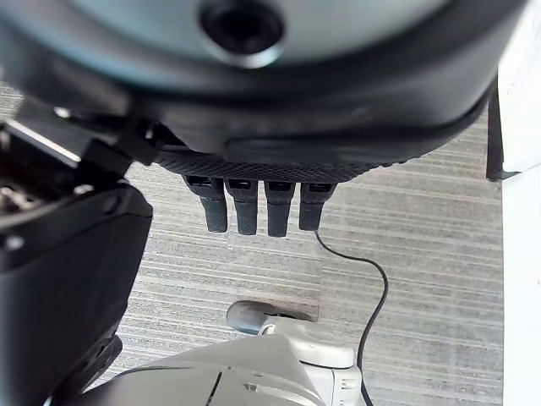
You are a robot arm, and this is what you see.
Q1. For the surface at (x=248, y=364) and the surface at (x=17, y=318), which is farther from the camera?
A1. The surface at (x=248, y=364).

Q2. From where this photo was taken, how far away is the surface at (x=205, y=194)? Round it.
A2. Around 15 cm.

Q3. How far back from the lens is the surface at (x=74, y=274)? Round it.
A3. Around 10 cm.

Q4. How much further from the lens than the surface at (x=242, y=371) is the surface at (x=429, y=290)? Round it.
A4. Around 54 cm.

